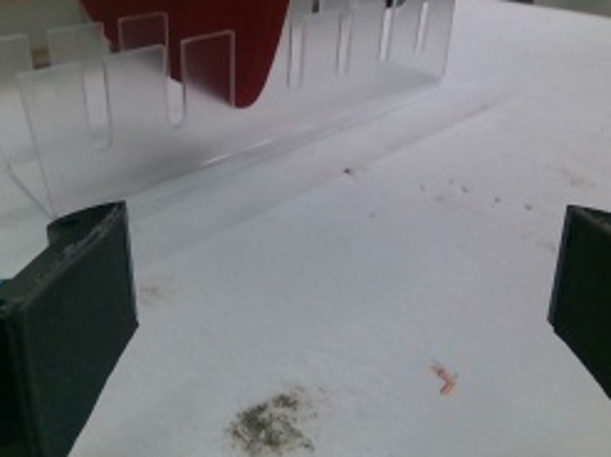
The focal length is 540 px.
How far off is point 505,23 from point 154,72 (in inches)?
18.77

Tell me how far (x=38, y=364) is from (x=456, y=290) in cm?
16.8

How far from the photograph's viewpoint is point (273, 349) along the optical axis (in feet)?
0.588

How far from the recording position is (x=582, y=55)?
485 millimetres

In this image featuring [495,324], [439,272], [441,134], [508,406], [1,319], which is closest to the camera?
[1,319]

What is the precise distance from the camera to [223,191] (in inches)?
10.42

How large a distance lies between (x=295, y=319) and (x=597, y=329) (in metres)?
0.115

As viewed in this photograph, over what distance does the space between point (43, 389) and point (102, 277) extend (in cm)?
2.3

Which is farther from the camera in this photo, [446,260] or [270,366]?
[446,260]

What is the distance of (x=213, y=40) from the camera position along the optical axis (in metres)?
0.252

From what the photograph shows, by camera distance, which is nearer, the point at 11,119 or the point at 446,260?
the point at 446,260

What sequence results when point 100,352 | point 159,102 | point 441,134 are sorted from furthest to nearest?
point 441,134, point 159,102, point 100,352

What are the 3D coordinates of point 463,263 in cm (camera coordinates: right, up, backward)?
(6.4, -1.4, -22.1)

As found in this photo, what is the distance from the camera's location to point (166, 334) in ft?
0.602

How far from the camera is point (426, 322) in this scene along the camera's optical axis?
0.191m

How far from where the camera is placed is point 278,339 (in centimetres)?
18.3

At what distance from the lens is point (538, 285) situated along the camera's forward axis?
210mm

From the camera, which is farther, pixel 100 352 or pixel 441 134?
pixel 441 134

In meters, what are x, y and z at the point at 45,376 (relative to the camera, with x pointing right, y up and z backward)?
(-0.033, -0.019, -0.068)

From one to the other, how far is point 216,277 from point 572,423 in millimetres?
128

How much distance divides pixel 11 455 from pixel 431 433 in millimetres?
118

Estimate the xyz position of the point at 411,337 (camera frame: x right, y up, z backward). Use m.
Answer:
(0.036, -0.037, -0.186)

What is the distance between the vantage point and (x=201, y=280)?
20.8 cm
